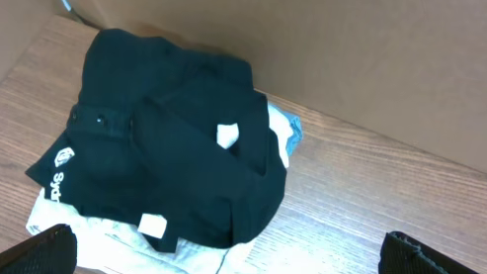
(1) What is the Euclidean distance from the gripper fingertips to the black garment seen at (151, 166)? Measure in centimetres.
Solution: 24.2 cm
